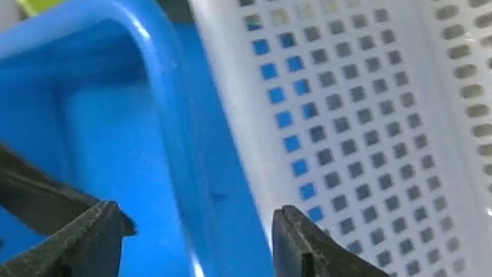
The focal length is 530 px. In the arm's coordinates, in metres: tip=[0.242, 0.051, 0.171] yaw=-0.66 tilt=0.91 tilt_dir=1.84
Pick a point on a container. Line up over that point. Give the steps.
Container: pixel (98, 90)
Going straight down, the gripper lands at: (451, 92)
Offset right in the picture ~ -0.313 m
Offset up in the picture ~ -0.065 m
Picture right, in the arm's axes = (cos(yaw), sin(yaw)) = (cos(-0.66), sin(-0.66)) = (0.790, -0.613)
Picture up, in the arm's axes = (-sin(yaw), cos(yaw)) = (0.613, 0.790)
Move = offset right * picture right + offset up * picture up = -0.313 * (0.790, -0.613) + (-0.065) * (0.613, 0.790) = (-0.287, 0.141) m
Goal = tip + move = (0.242, 0.051) + (-0.287, 0.141) = (-0.045, 0.192) m
Length of the move = sqrt((-0.287)**2 + 0.141**2) = 0.320 m
Lined up already (within 0.02 m)? 0.320 >= 0.02, so no
